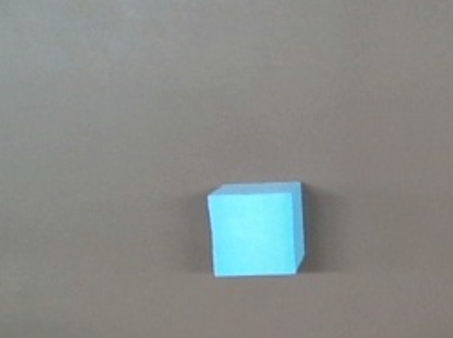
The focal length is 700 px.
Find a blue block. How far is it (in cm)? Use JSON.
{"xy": [255, 217], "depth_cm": 48.8}
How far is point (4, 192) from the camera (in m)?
0.565
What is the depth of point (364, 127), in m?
0.533
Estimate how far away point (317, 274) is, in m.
0.562
